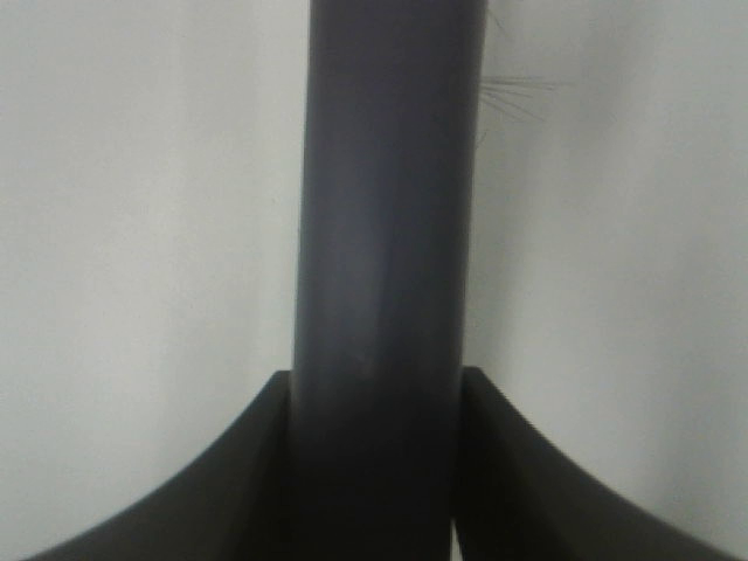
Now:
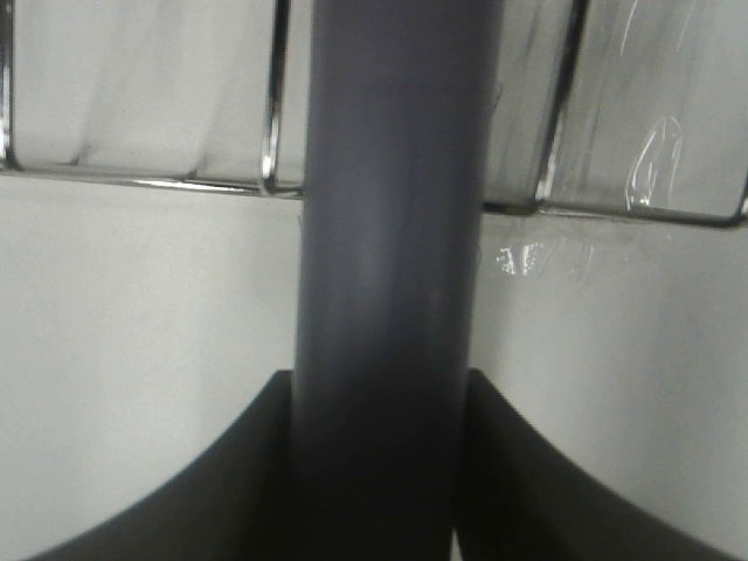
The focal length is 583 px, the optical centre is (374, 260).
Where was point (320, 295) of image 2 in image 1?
moved
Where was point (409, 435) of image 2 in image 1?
moved
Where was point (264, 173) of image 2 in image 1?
out of view
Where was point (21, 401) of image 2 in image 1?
out of view
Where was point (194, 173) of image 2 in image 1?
out of view
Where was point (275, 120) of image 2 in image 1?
out of view
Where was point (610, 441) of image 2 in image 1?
[719, 25]
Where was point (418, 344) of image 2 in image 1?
moved
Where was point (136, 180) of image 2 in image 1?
out of view
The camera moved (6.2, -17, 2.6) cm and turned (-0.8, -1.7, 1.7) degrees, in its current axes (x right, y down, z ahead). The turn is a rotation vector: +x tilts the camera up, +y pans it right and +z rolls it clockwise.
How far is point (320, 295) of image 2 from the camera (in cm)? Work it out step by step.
Same point in image 1: it moved, so can't triangulate
Estimated depth: about 9.0 cm
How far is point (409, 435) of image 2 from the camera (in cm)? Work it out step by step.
Same point in image 1: it moved, so can't triangulate
Estimated depth: about 9.0 cm
